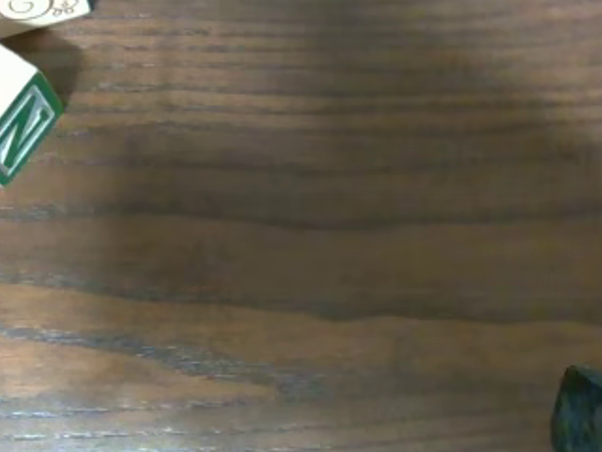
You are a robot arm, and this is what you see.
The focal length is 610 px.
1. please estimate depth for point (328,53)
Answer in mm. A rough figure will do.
Approx. 195 millimeters.
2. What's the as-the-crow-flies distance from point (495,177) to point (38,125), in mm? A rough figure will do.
Approx. 139 millimeters.
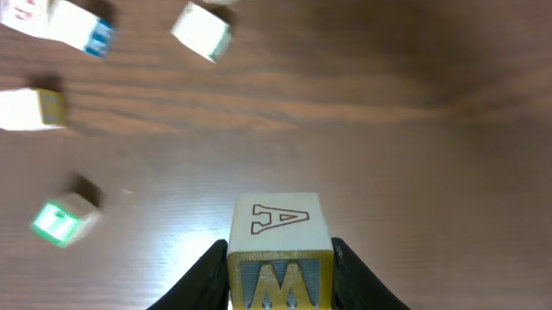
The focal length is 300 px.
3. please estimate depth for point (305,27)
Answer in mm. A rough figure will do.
Approx. 267 millimeters.
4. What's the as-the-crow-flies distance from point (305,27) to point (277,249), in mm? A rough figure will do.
Approx. 236 millimeters.
